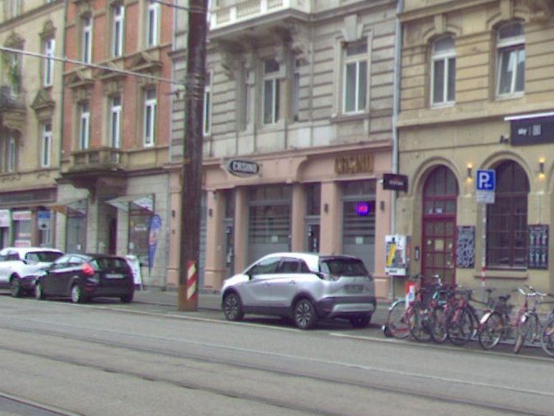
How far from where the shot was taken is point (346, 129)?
24345 millimetres

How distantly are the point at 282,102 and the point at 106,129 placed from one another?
38.2 ft

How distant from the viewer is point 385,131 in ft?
75.7

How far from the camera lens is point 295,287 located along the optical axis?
1815cm

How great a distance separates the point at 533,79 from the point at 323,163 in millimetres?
7670

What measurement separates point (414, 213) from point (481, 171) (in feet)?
8.10

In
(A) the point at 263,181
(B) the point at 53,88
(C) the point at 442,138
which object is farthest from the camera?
(B) the point at 53,88

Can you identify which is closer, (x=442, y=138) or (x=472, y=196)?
(x=472, y=196)

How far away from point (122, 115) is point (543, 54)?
19.9m

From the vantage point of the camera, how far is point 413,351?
1385cm

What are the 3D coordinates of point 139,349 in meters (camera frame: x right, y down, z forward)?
(-1.95, 2.03, 13.23)

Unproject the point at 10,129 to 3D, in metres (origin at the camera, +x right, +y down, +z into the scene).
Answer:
(-11.71, -3.44, 42.21)

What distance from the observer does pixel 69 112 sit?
38602 mm

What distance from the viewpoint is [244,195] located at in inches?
1117

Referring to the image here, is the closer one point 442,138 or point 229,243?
point 442,138

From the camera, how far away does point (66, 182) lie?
125ft

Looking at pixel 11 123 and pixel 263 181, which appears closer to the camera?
pixel 263 181

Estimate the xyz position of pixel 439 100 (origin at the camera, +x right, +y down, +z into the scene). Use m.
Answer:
(4.23, -2.74, 22.01)

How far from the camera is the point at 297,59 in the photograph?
84.6 feet

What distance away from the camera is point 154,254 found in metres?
32.1

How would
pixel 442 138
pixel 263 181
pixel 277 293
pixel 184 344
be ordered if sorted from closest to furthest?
pixel 184 344, pixel 277 293, pixel 442 138, pixel 263 181

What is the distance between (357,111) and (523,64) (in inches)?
242

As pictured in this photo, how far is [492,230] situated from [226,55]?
1189 cm
